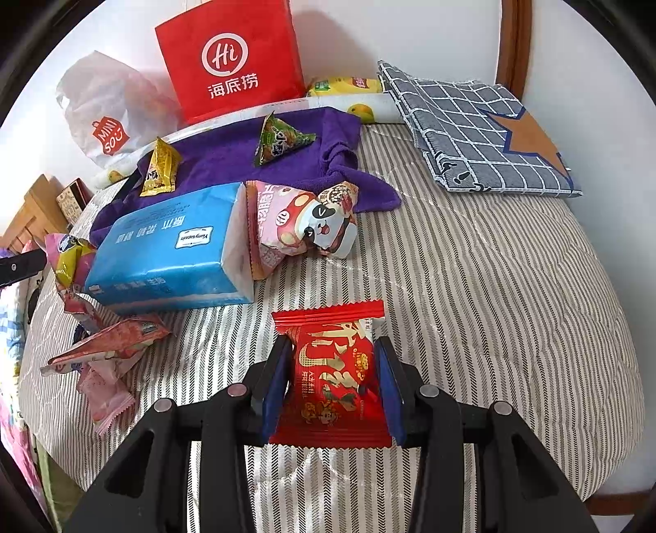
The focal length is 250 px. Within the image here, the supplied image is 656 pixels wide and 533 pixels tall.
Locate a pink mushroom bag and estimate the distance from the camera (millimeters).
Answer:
(303, 222), 159 millimeters

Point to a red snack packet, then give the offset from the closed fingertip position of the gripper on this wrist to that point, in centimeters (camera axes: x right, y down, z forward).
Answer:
(333,375), offset (-0.1, 0.2, -3.4)

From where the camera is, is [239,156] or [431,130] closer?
[431,130]

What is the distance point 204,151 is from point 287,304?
0.324m

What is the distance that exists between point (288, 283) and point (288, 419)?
4.57 inches

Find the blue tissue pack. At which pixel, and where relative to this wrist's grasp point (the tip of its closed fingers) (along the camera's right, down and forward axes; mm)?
(168, 250), offset (-113, -56, 15)

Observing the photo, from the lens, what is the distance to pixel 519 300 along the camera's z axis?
0.166 metres

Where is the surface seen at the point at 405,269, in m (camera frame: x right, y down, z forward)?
(0.056, -0.008, 0.192)

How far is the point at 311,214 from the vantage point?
0.520 feet

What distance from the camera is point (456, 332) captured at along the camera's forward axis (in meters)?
0.159

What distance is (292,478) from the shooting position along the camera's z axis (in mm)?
116

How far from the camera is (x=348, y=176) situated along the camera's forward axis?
208mm

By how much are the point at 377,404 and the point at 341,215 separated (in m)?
0.121

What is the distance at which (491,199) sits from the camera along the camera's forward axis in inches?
9.24

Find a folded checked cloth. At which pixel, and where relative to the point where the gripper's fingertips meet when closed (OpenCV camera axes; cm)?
(479, 131), offset (20.8, -24.6, 14.1)

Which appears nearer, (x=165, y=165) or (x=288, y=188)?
(x=288, y=188)

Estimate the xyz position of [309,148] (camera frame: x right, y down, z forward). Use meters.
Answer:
(-0.031, -0.169, 0.295)

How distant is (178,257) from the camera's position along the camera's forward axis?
141mm

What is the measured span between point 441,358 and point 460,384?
0.075ft

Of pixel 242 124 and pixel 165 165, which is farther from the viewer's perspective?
pixel 242 124

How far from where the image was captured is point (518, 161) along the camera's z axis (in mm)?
236
